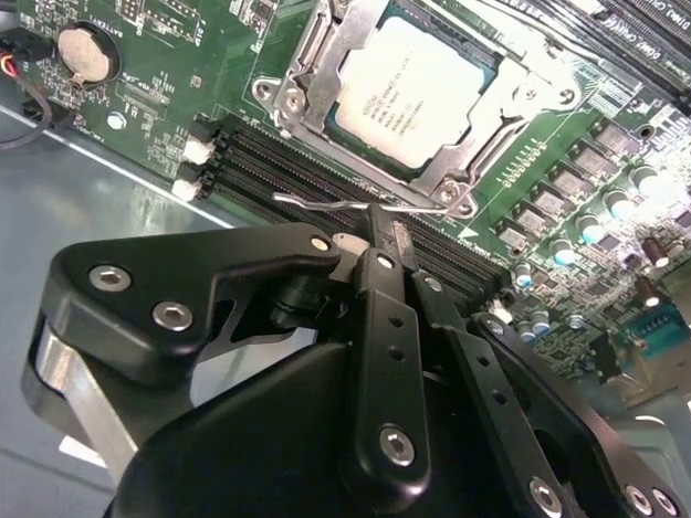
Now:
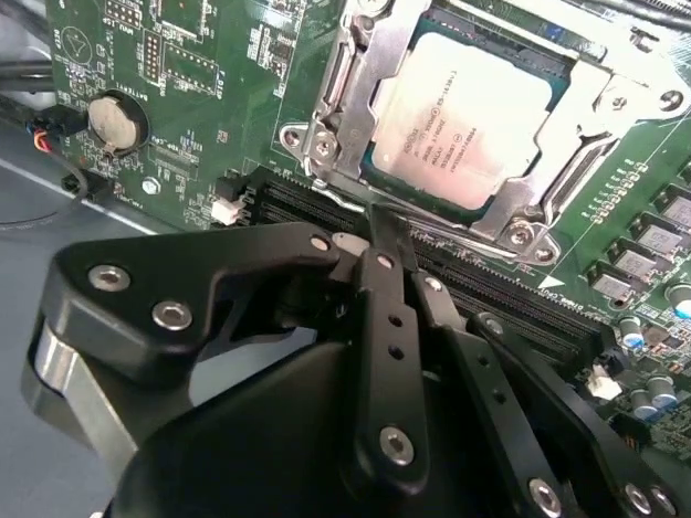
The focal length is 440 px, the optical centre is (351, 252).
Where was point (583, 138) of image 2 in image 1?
[503, 118]
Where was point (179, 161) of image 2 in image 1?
[149, 100]
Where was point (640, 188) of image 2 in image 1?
[540, 162]
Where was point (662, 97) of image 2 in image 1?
[561, 93]
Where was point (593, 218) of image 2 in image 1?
[504, 182]
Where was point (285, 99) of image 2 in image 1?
[261, 55]
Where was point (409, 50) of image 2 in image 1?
[377, 28]
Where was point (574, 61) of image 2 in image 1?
[502, 57]
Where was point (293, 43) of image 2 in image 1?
[274, 6]
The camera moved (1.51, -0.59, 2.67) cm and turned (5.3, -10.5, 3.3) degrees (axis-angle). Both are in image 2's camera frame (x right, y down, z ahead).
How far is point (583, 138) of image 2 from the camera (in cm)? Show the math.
Same point in image 1: (503, 118)
Lens distortion: small
Corrected for the turn = (503, 118) rotated by (-5.3, 10.5, -3.3) degrees = (587, 141)
Shift in x = 587 - 583 = 4 px, too small to triangulate
Depth by eye ≈ 12.0 cm
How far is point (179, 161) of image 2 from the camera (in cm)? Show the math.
Same point in image 1: (149, 100)
Lens distortion: small
Corrected for the turn = (149, 100) rotated by (-5.3, 10.5, -3.3) degrees = (237, 161)
Shift in x = 237 - 179 = 58 px
Pixels from centre = 237 - 351 = -114 px
Depth = (focal length · move right - pixels from centre · move ahead) / shift = (440 · 1.51 - (-114) · 2.67) / 58 = (664.4 - (-304.38)) / 58 = 968.78 / 58 = 16.7 cm
